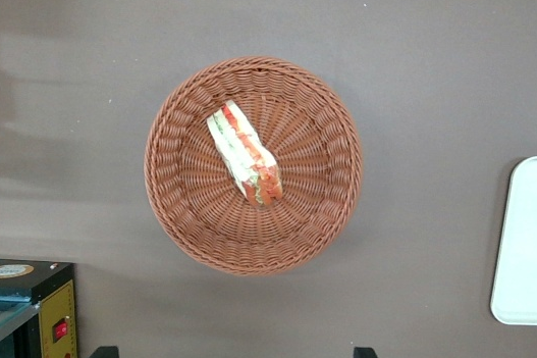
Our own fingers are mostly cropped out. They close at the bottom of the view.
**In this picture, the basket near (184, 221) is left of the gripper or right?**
Left, no doubt.

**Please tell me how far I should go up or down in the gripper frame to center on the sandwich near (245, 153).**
You'd move 8.7 cm up.

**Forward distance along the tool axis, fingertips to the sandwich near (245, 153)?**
33.4 cm forward.

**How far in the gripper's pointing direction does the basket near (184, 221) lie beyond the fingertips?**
About 41.4 cm along the axis.

